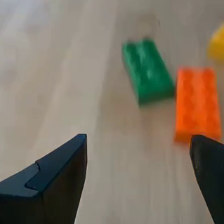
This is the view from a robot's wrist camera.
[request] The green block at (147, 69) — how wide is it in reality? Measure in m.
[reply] 0.033 m
